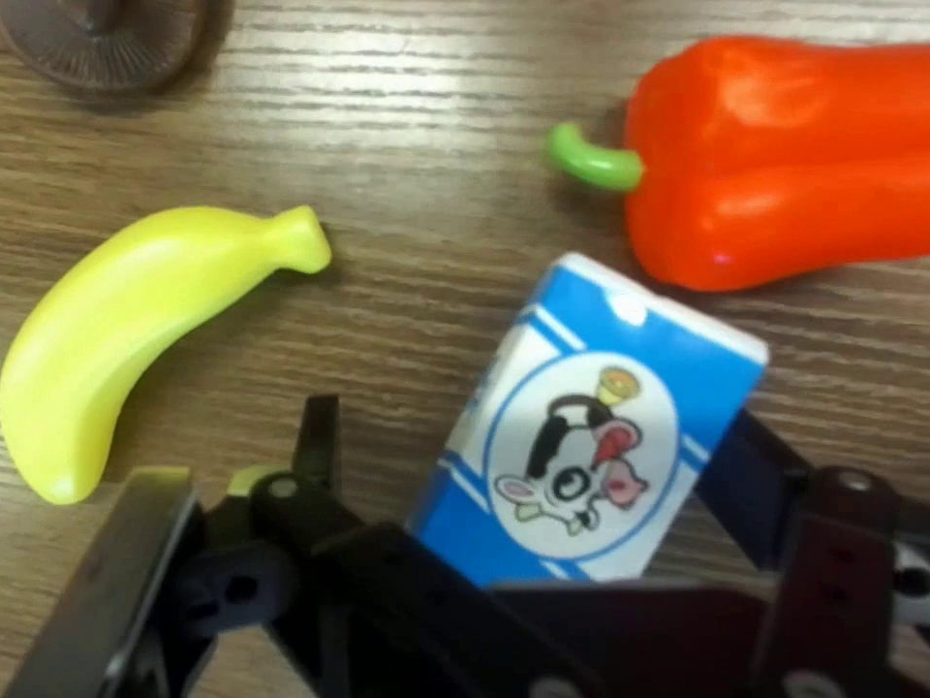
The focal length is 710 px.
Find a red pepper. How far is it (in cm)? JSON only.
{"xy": [816, 166], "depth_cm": 12.4}
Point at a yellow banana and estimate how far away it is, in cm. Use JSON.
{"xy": [147, 329], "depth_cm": 16.9}
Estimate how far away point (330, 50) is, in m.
0.178
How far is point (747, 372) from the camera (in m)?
0.125
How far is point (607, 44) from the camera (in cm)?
16.7
